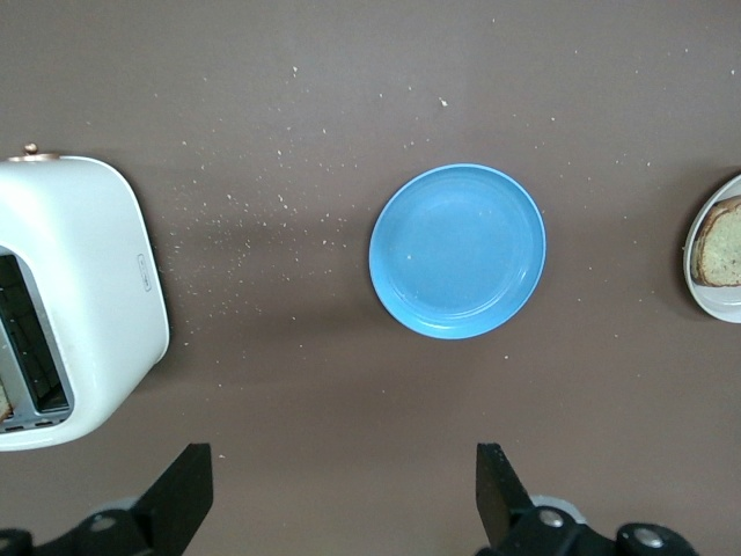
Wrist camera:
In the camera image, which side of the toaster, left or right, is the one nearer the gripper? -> Right.
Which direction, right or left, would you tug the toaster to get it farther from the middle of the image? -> Left.
